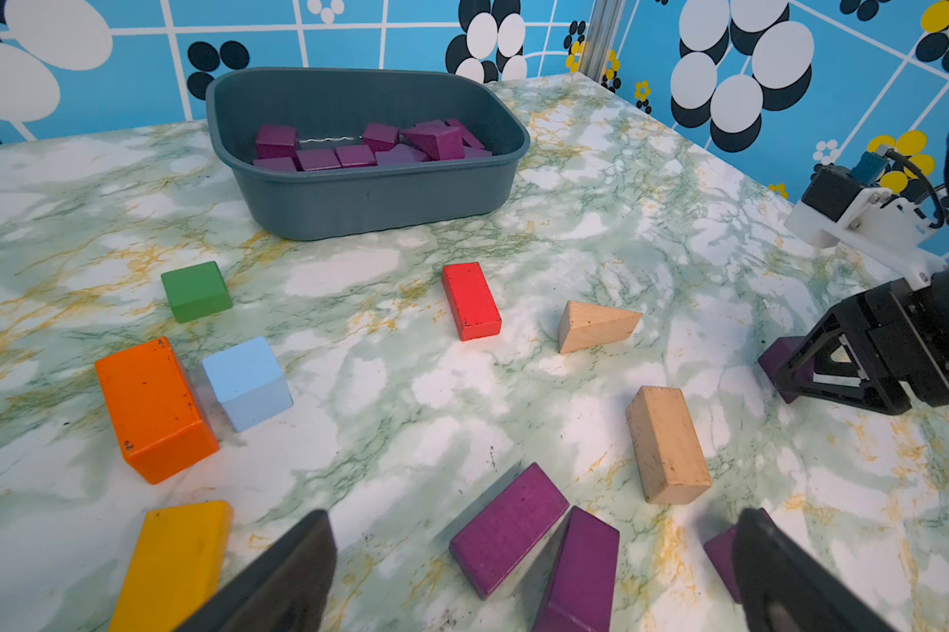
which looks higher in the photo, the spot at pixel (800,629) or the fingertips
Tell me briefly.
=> The fingertips are higher in the photo.
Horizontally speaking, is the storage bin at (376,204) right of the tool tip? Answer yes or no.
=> no
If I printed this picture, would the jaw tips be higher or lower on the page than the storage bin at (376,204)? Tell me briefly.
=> The jaw tips are lower in the picture.
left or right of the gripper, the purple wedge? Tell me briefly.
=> Confirmed: right.
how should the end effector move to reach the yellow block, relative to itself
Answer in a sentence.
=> Travel 14.5 centimetres to the left, 8.3 centimetres down and 3.7 centimetres forward.
